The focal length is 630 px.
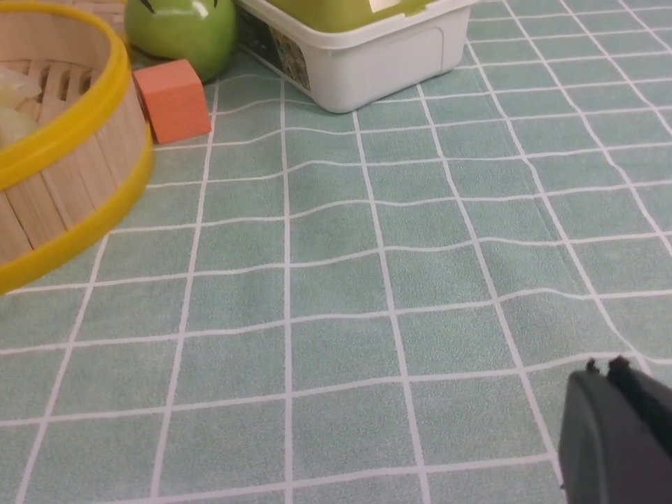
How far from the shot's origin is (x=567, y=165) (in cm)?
36.3

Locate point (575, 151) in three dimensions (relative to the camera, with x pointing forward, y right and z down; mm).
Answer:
(373, 141, -59)

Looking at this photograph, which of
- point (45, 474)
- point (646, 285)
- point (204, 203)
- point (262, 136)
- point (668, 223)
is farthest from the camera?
point (262, 136)

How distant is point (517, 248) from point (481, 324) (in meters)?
0.055

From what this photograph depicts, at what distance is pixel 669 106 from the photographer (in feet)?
1.315

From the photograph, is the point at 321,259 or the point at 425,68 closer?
the point at 321,259

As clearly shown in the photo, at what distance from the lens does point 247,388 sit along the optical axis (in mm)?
265

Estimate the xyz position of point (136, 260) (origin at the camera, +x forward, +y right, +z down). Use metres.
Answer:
(0.331, -0.102, 0.004)

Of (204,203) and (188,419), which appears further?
(204,203)

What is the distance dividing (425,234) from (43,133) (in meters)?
0.189

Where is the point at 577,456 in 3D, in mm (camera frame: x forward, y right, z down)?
(93, 36, 30)

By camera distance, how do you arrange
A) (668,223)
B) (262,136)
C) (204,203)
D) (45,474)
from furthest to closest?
(262,136) → (204,203) → (668,223) → (45,474)

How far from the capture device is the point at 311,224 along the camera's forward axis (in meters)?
0.342

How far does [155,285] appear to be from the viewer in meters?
0.316

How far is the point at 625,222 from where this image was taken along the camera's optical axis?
323 millimetres

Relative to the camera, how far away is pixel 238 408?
0.848 feet

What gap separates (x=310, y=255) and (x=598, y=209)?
15.3cm

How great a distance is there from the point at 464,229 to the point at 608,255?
0.071 meters

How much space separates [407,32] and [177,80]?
0.144 metres

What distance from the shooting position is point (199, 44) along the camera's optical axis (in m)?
0.420

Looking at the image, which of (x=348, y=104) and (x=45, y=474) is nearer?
(x=45, y=474)

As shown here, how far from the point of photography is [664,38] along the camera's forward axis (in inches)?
18.44

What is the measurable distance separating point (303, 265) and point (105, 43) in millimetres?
183
